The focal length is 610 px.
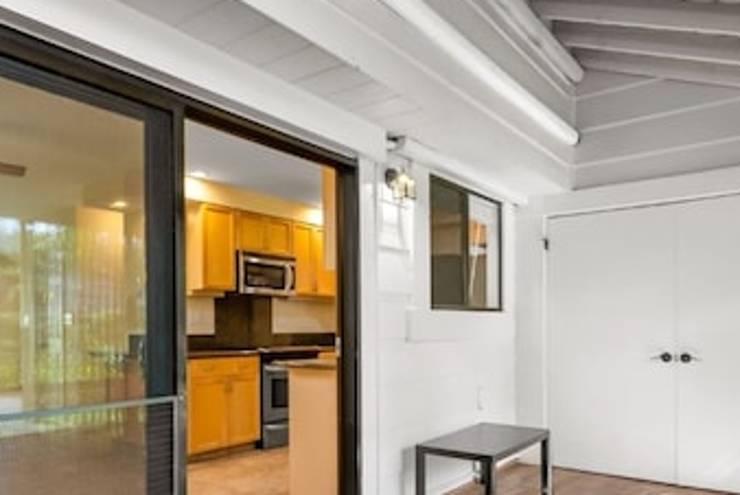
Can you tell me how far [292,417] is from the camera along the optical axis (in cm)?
401

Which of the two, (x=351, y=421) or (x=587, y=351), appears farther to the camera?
(x=587, y=351)

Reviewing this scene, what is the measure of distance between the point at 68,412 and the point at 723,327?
4.07m

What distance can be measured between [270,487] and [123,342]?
7.82 feet

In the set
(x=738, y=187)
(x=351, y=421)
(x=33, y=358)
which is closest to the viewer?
(x=33, y=358)

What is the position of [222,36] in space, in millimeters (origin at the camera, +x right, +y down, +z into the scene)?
(-566, -780, 2428)

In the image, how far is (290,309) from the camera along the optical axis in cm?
677

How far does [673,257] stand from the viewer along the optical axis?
441 cm

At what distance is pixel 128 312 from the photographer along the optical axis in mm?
2261

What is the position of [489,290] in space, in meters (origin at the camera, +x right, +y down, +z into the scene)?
(0.94, 0.37, 4.86)

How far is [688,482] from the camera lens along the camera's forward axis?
418cm

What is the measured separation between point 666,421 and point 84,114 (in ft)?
13.7

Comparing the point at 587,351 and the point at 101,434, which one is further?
the point at 587,351

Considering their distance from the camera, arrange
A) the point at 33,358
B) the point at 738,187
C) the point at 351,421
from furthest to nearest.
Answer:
the point at 738,187 > the point at 351,421 > the point at 33,358

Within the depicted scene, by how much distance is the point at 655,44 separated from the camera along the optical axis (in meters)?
4.06

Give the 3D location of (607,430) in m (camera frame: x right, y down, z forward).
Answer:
(1.81, 1.42, 4.54)

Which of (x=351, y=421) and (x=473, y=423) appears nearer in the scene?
(x=351, y=421)

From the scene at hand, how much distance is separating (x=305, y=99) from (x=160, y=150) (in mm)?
841

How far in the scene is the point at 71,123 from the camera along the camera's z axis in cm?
219

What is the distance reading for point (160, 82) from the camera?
7.95ft

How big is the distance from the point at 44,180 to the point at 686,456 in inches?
170

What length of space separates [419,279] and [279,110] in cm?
156

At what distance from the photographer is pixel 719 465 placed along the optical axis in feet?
13.4
